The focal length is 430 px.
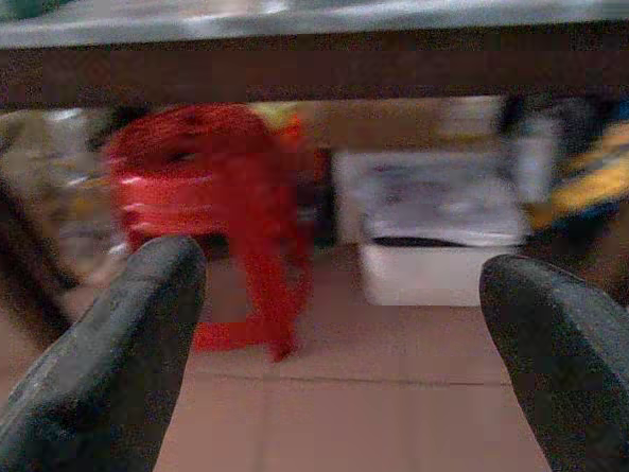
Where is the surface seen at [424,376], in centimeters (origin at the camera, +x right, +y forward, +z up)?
(23.4, 90.9, -29.9)

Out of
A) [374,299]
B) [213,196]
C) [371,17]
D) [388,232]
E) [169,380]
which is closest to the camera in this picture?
[169,380]

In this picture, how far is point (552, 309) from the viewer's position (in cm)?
7.5

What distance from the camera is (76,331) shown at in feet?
0.211

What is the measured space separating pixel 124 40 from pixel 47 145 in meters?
0.675

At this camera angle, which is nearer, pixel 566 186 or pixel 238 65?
pixel 238 65

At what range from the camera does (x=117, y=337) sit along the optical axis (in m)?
0.063

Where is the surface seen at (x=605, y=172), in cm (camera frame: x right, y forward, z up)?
(56.6, 82.6, 12.4)

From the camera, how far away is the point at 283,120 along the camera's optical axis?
1032 millimetres

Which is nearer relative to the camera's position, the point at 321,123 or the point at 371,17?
the point at 371,17

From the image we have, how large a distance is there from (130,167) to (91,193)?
0.263m

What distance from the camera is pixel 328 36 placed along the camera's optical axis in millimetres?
397

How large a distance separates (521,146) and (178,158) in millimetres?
729

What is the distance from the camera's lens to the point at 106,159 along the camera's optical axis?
796 millimetres

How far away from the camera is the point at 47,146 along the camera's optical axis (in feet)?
3.112

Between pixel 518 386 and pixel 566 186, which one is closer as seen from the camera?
pixel 518 386

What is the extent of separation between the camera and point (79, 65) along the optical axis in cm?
43.0

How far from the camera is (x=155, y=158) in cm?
76.4

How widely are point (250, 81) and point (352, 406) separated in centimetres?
68.0

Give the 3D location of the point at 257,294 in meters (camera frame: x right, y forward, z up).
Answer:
(-0.113, 0.839, -0.114)

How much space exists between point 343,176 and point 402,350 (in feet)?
1.434

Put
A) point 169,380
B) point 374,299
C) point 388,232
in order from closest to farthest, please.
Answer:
point 169,380
point 388,232
point 374,299

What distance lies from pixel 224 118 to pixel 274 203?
215mm
